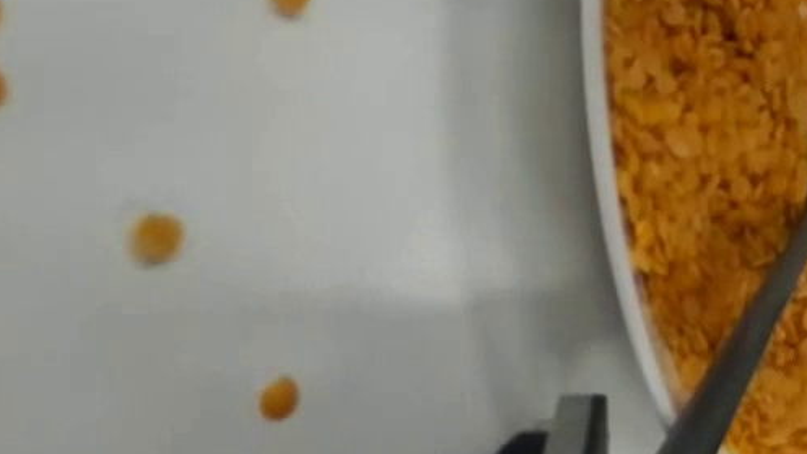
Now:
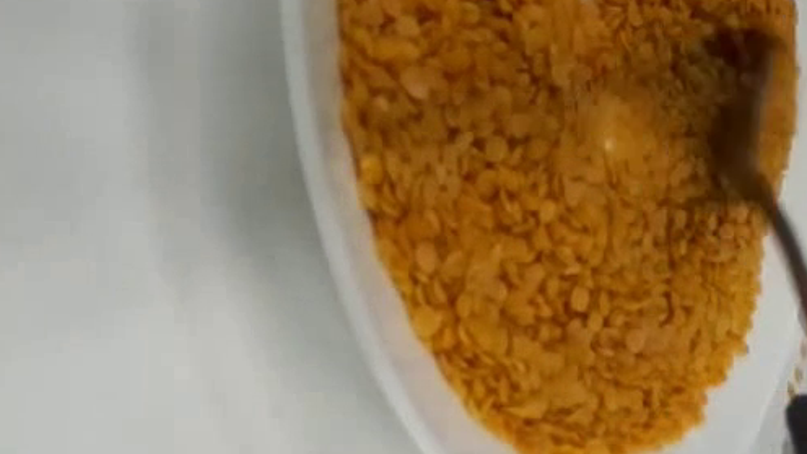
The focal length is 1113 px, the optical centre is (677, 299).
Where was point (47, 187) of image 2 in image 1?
[388, 298]
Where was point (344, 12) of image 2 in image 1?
[614, 83]
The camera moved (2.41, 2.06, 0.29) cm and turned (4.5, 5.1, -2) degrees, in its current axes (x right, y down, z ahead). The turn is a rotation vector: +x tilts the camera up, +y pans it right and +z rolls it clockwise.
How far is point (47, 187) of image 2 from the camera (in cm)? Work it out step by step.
In image 1: (388, 298)
Lens distortion: small
Without the rotation = (388, 298) rotated by (-4.5, -5.1, 2) degrees = (277, 375)
Shift in x = 277 - 47 = 230 px
Pixels from centre = 277 - 677 = -400 px
Depth = (focal length * move right - pixels from centre * move ahead) / shift = (1113 * 2.41 - (-400) * 0.29) / 230 = (2682.33 - (-116)) / 230 = 2798.33 / 230 = 12.2 cm
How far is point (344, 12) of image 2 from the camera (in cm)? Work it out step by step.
In image 1: (614, 83)
Lens distortion: small
Without the rotation = (614, 83) rotated by (-4.5, -5.1, 2) degrees = (521, 167)
Shift in x = 521 - 344 = 177 px
Pixels from centre = 521 - 677 = -156 px
Depth = (focal length * move right - pixels from centre * move ahead) / shift = (1113 * 2.41 - (-156) * 0.29) / 177 = (2682.33 - (-45.24)) / 177 = 2727.57 / 177 = 15.4 cm
